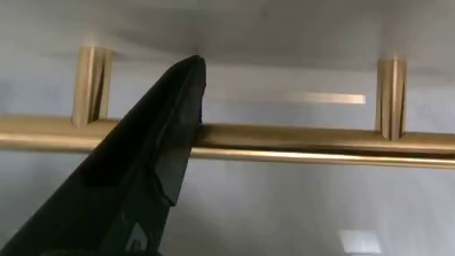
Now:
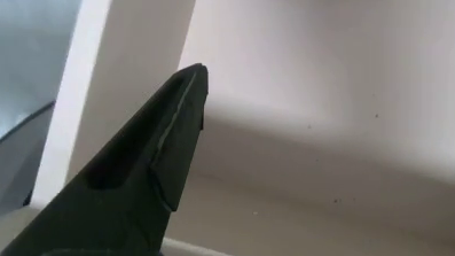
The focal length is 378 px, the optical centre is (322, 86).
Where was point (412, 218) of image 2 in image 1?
out of view
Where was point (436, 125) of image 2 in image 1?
out of view
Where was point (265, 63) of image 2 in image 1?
out of view
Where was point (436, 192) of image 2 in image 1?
out of view
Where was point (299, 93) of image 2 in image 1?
out of view
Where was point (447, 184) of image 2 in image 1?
out of view
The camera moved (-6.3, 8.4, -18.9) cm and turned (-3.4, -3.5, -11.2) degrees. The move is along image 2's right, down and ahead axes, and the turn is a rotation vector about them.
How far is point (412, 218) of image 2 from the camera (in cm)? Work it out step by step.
Match in image 1: out of view, so can't triangulate
Estimated depth ≈ 36.6 cm
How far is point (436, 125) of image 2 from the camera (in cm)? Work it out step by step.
Match in image 1: out of view, so can't triangulate
Estimated depth ≈ 36.1 cm
